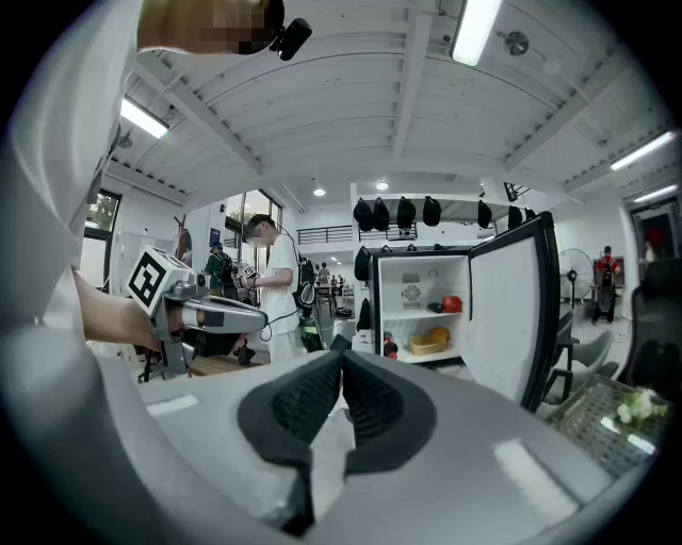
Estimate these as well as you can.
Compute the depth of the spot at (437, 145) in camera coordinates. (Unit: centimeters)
168.7 centimeters.

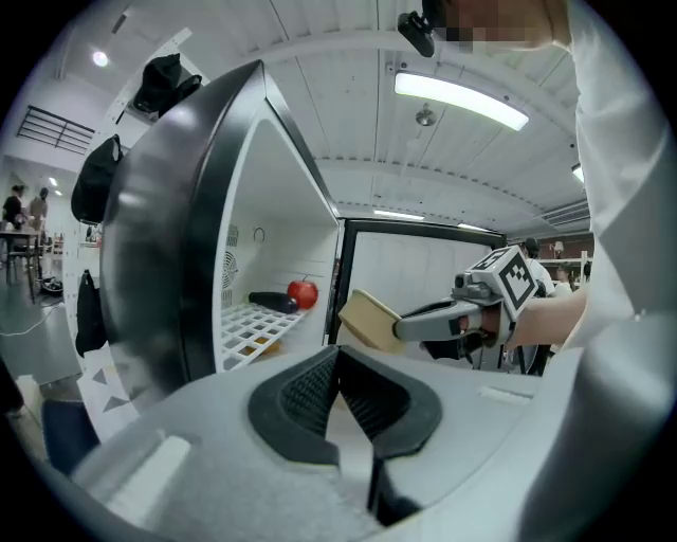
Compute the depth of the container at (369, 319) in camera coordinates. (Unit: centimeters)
20.6 centimeters.

